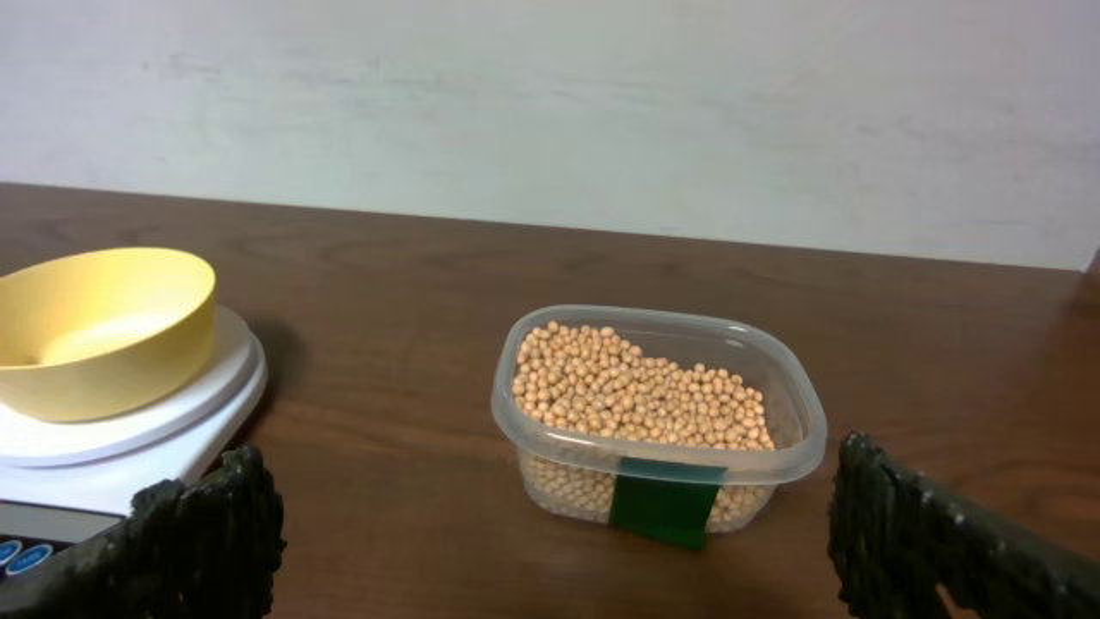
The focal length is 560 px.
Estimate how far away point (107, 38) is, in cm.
54.8
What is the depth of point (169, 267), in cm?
33.5
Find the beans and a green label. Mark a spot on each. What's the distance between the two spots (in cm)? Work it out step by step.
Beans: pixel (641, 386), depth ≈ 29.9 cm
Green label: pixel (666, 502), depth ≈ 26.3 cm
Offset across the image ≈ 5.0 cm
Depth offset = 29.9 - 26.3 = 3.6 cm
Distance = √(offset across the image² + depth offset²) = √(5.0² + 3.6²) = 6.2 cm
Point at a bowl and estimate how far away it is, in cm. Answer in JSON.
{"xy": [95, 327], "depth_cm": 32.7}
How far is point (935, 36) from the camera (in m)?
0.508
